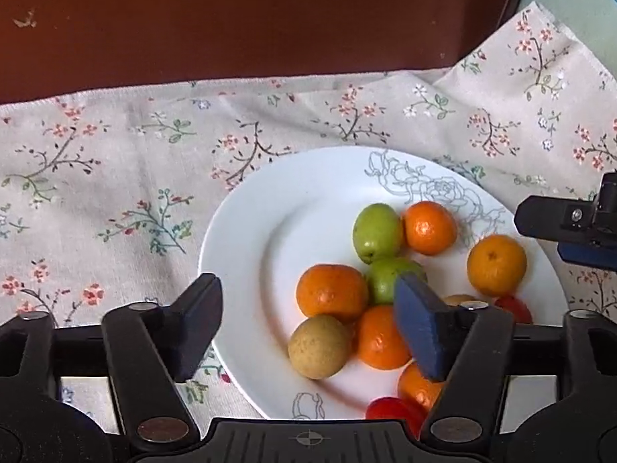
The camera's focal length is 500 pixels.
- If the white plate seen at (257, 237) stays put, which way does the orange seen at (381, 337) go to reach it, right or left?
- left
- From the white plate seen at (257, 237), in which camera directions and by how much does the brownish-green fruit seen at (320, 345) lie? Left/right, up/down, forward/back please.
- right by 0.032 metres, down by 0.037 metres and back by 0.059 metres
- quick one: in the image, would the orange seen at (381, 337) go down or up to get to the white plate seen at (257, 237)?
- up
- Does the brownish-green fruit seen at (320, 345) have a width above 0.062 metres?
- no
